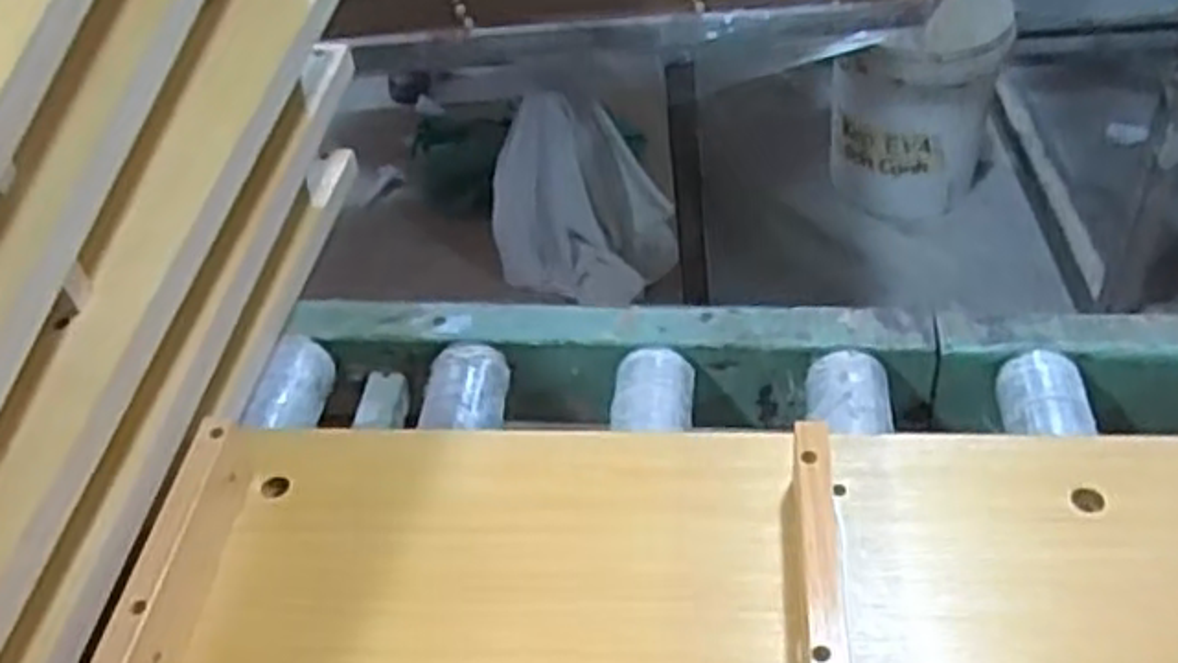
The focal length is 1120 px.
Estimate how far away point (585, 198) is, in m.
1.637
